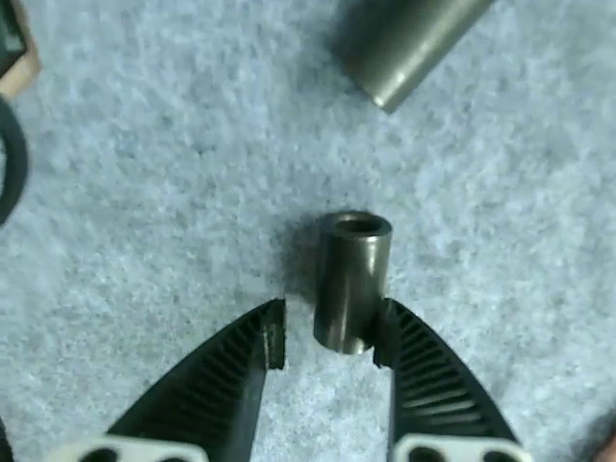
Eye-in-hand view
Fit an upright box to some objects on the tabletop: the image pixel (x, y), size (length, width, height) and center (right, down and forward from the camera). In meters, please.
metal cylinder: [354, 247]; [0.035, 0.017, 0.015]; [0.011, 0.014, 0.114] m

